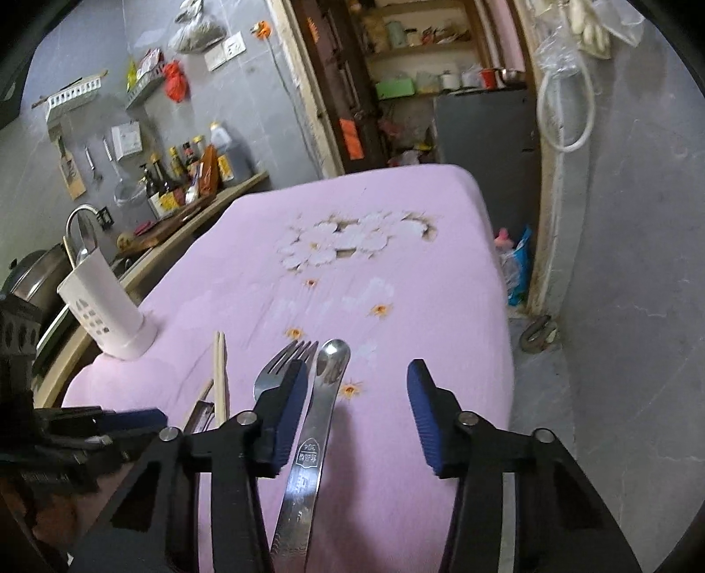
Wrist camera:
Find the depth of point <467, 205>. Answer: 11.3 inches
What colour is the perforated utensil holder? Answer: It is white.
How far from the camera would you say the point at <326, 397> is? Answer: 5.8 inches
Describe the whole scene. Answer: Dark gripper fingers reach over a table with a pinkish floral cloth, where a fork, chopsticks and a long metal utensil lie near a perforated holder. On the left, bottles line a counter against a grey wall hung with kitchen tools. At the back, an open doorway leads to a room with cluttered shelves.
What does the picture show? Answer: A gripper is over a cloth-covered table with a fork, chopsticks and other utensils on it, in a kitchen.
